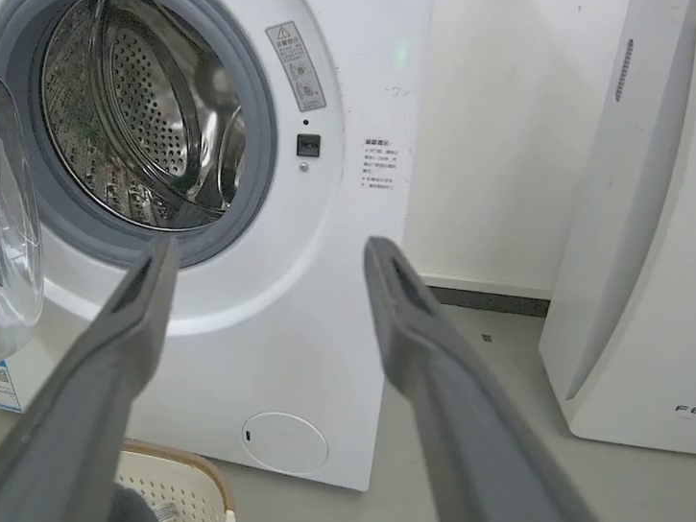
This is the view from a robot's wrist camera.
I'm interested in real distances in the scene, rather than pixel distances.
the spot at (166, 68)–the spot at (78, 413) distance: 84.3 cm.
the spot at (492, 167) distance to camera: 92.5 cm.
the spot at (178, 468)–the spot at (293, 72) distance: 43.3 cm.
foreground pick, the spot at (178, 468) vs the spot at (78, 413): The spot at (78, 413).
farther from camera (the spot at (124, 176) vs the spot at (659, 229)): The spot at (124, 176).
which farther the spot at (293, 72) or the spot at (166, 68): The spot at (166, 68).
